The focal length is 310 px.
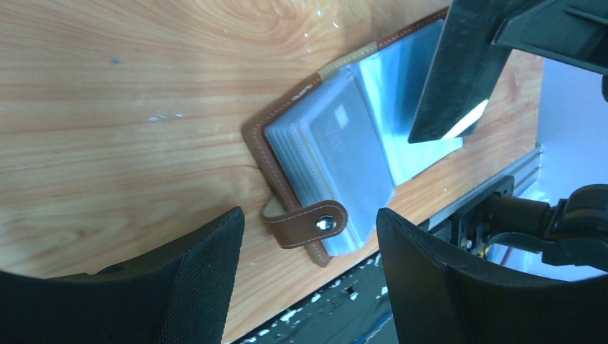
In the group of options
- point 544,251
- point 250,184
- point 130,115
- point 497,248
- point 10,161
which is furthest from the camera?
point 497,248

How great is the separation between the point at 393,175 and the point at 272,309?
0.382ft

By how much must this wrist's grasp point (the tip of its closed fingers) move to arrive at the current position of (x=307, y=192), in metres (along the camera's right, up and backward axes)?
(0.000, 0.010, -0.011)

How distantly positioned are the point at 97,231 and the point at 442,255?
11.9 cm

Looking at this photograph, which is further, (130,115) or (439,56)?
(439,56)

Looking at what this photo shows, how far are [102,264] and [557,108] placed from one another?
2.352ft

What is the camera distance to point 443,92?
0.591 feet

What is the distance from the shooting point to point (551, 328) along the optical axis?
4.7 cm

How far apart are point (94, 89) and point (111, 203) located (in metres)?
0.04

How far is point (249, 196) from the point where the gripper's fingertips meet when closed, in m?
0.03

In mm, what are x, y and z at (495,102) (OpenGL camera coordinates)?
(230, 89, -380)

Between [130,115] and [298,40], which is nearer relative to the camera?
[130,115]

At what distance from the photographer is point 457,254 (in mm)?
89

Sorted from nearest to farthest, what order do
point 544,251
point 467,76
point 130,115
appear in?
point 130,115, point 467,76, point 544,251

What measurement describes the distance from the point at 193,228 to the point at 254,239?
3.5cm

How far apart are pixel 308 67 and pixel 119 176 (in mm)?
108

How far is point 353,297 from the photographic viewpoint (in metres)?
0.23

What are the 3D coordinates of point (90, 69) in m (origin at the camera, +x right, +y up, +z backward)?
(-0.075, 0.036, -0.105)

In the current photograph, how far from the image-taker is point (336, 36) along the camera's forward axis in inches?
7.14

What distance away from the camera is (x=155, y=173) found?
0.12 metres

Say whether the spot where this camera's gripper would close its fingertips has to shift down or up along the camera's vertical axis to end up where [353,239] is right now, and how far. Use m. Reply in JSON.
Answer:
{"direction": "down", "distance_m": 0.019}

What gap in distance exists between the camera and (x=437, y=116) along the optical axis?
189 mm

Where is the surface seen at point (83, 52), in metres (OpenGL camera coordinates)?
(-0.076, 0.041, -0.103)

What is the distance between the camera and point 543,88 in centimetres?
56.7

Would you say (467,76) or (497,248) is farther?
(497,248)

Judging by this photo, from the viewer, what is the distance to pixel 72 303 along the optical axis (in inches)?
1.85

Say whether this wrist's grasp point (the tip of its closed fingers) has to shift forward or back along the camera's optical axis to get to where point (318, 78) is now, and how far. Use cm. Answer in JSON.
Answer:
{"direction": "forward", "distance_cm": 2.5}
